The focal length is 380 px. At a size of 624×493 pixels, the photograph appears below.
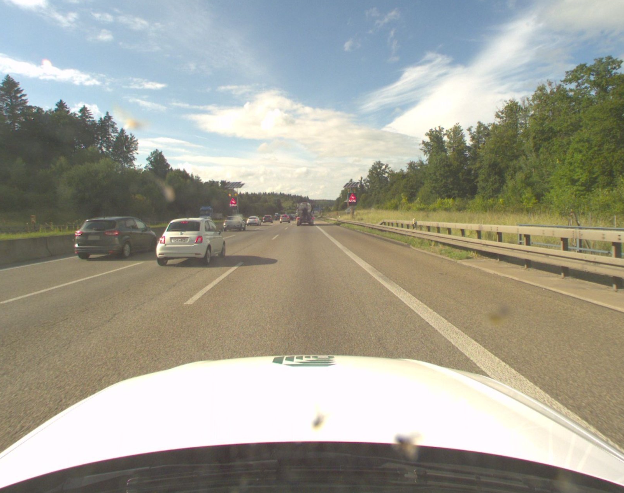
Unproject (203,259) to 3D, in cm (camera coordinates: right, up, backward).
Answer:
(-326, -35, -1123)

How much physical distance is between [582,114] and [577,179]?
9.95 meters

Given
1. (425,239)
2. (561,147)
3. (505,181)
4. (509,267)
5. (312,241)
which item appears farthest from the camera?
(505,181)

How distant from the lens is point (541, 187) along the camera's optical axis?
2516 inches

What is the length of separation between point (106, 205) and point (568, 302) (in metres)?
63.3

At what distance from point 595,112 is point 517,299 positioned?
183 feet

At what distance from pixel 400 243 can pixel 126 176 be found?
189 feet

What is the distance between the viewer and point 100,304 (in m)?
6.90

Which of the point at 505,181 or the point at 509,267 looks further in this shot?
the point at 505,181

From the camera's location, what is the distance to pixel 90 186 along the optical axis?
5774 centimetres

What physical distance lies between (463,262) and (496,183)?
72797mm

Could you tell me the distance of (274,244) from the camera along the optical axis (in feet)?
69.6

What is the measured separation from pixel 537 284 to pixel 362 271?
4.05m

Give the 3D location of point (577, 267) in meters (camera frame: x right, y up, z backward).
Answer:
(5.01, -0.36, -7.41)

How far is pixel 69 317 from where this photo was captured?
19.7 ft

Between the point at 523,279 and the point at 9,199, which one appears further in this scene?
the point at 9,199

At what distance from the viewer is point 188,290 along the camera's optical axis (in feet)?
26.3

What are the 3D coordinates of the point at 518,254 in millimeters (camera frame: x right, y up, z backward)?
(4961, -162, -9342)

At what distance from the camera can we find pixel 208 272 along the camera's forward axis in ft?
35.0

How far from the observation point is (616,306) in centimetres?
617

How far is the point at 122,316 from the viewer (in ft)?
20.1

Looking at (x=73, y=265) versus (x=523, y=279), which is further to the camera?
(x=73, y=265)

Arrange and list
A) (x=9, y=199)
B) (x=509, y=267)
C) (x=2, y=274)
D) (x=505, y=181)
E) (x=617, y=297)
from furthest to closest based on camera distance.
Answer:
(x=505, y=181)
(x=9, y=199)
(x=2, y=274)
(x=509, y=267)
(x=617, y=297)
